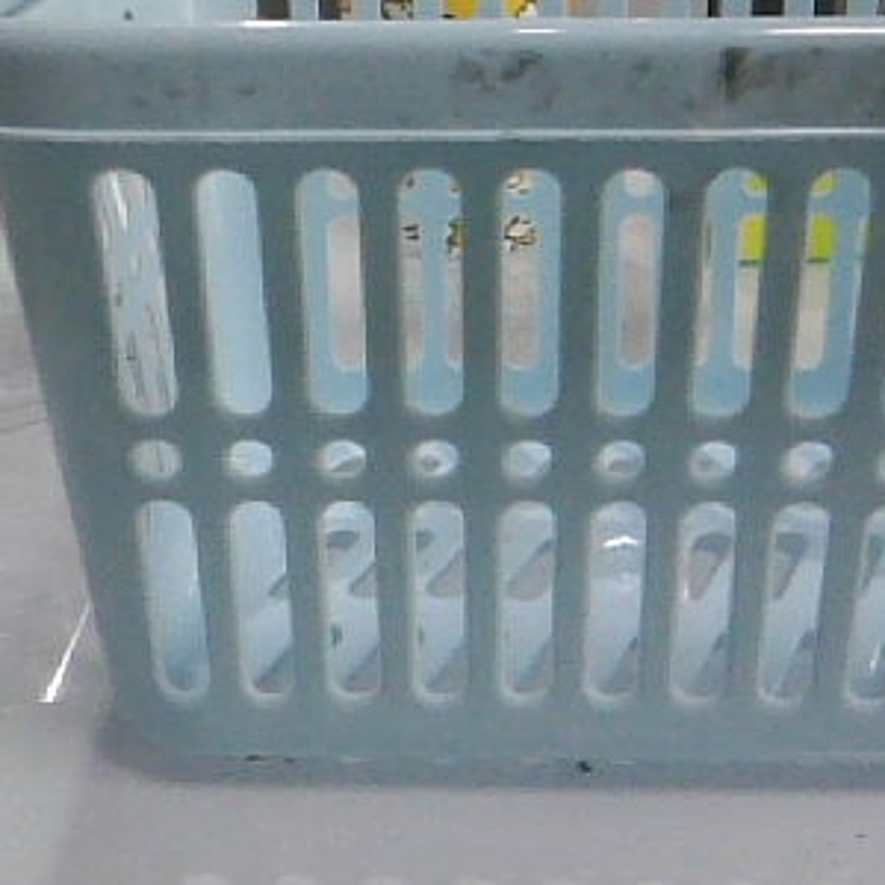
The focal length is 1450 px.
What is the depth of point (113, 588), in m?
0.319
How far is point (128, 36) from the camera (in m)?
0.239
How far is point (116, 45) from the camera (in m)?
0.239
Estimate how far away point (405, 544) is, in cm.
30.7
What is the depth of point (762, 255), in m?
0.273
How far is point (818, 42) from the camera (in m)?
0.238
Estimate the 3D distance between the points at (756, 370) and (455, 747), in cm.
12.8
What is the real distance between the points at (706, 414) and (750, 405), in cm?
0.9
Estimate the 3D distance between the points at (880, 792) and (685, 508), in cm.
9.4
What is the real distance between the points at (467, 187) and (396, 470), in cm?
6.4
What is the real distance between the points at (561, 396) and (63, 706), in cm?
16.7
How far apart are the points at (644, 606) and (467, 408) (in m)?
0.061
